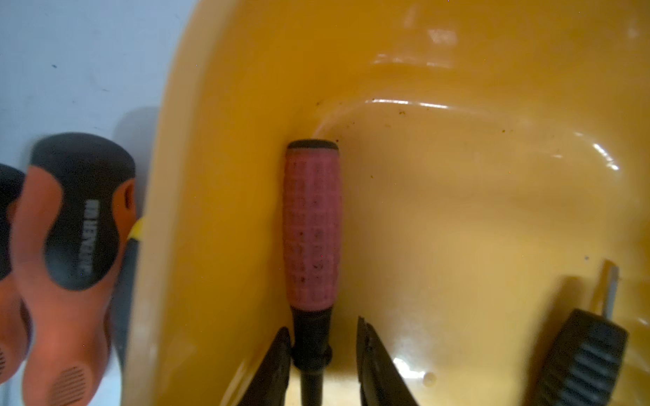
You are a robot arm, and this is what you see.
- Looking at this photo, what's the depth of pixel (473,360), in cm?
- 10.1 centimetres
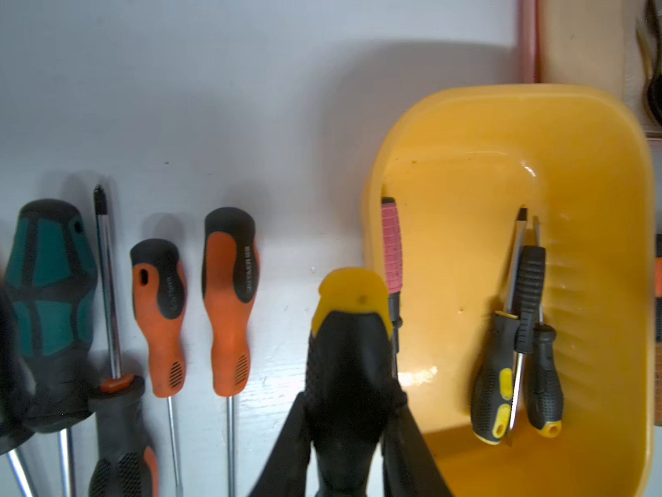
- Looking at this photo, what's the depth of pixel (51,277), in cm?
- 13.9 centimetres
